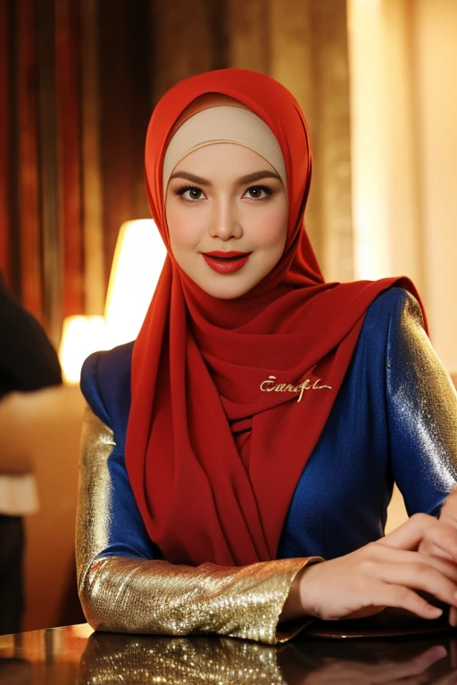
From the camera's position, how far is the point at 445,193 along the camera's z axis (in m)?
2.97

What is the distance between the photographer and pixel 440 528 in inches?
36.4

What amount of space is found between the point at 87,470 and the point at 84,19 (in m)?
3.15

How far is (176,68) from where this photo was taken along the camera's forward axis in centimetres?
396

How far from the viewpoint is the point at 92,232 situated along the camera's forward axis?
3.98 metres

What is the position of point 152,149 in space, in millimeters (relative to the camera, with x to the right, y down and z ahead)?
(-99, -251, 1254)

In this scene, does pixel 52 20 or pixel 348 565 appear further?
pixel 52 20

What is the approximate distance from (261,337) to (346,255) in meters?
2.02

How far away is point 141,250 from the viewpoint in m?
3.06

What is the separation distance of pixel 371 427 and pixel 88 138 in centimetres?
306

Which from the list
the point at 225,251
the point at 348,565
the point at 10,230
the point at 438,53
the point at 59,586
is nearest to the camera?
the point at 348,565

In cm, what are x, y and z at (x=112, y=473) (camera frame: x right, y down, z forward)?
(-15, 17, 122)

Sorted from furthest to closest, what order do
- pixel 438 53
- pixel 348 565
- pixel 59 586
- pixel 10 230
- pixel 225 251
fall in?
pixel 10 230 > pixel 438 53 > pixel 59 586 > pixel 225 251 > pixel 348 565

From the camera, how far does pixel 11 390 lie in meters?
2.11

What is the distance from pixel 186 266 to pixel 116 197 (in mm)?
2951

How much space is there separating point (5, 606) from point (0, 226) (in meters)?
2.08

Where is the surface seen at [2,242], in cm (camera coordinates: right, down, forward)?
(-90, -40, 382)

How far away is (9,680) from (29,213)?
128 inches

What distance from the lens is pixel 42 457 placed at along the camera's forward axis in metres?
2.06

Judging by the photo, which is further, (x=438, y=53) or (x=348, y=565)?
(x=438, y=53)

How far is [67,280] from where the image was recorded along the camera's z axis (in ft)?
12.9

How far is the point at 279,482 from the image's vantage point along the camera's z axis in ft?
3.72
